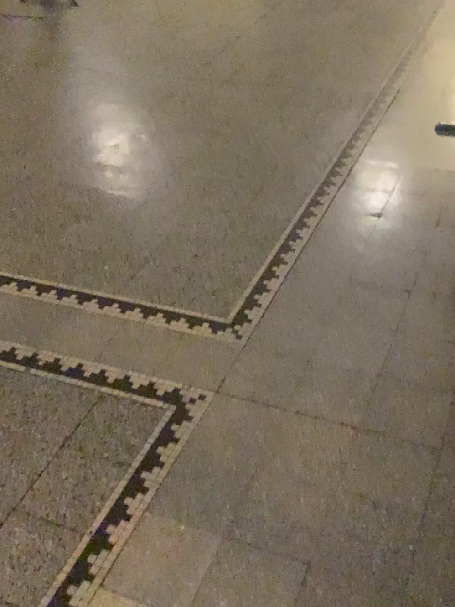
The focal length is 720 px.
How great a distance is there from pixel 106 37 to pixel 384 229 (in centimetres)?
283

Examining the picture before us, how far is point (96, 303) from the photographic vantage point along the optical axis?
2.34m

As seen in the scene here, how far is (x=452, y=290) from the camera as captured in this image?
2.24 metres

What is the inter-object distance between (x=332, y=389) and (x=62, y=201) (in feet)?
4.86

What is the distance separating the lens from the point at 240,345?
212cm

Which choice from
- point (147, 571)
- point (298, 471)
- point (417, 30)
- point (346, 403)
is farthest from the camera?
point (417, 30)

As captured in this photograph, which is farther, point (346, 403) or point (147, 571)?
point (346, 403)

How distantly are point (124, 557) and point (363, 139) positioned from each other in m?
2.13

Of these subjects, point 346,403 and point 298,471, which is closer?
point 298,471

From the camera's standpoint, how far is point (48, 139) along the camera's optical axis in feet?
11.1

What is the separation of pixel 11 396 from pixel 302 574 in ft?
3.19

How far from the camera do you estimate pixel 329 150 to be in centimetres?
307

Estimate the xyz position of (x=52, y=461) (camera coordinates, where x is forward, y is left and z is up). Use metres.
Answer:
(1.85, 0.44, -0.40)

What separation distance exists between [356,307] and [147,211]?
97 centimetres

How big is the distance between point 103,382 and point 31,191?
4.09 feet

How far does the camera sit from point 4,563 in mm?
1625

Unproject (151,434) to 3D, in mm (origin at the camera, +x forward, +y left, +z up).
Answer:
(1887, 197, -338)

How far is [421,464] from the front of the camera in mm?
1731

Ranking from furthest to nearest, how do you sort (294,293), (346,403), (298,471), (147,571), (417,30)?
1. (417,30)
2. (294,293)
3. (346,403)
4. (298,471)
5. (147,571)

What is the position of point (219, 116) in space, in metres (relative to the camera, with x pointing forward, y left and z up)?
(3.44, 0.04, 0.90)

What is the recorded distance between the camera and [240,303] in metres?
2.27

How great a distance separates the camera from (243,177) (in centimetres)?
293
